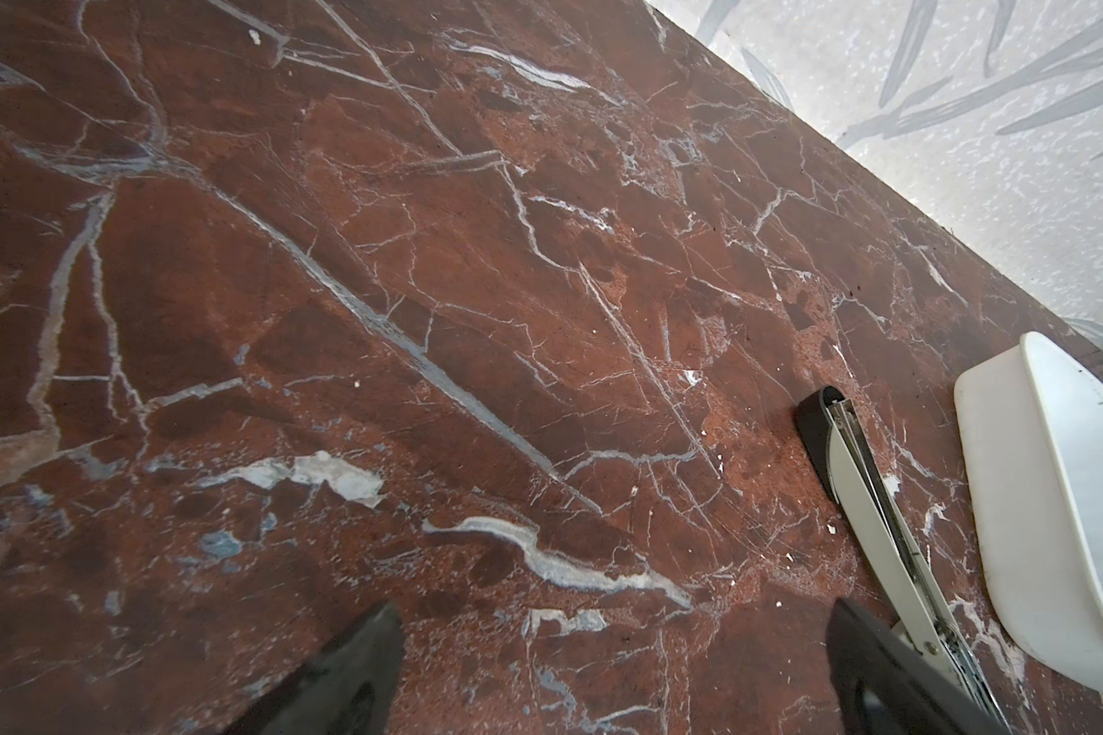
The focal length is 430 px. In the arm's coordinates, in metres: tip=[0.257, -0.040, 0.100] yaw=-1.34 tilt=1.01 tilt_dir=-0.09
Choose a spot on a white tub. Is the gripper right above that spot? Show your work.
White tub: at (1099, 600)
Going straight down, the gripper lands at: (501, 622)
Gap right in the picture ≈ 0.331 m
Gap up in the picture ≈ 0.006 m
Picture right, in the arm's axes = (cos(yaw), sin(yaw)) = (cos(-1.34), sin(-1.34)) = (0.229, -0.973)
Picture up, in the arm's axes = (-sin(yaw), cos(yaw)) = (0.973, 0.229)
Move = gap right × picture right + gap up × picture up = 0.331 × (0.229, -0.973) + 0.006 × (0.973, 0.229) = (0.082, -0.321) m
New position = tip + move = (0.257, -0.040) + (0.082, -0.321) = (0.339, -0.361) m
Distance to move = √(0.082² + (-0.321)²) = 0.331 m
Lined up (within 0.02 m)? 0.331 ≥ 0.02, so no
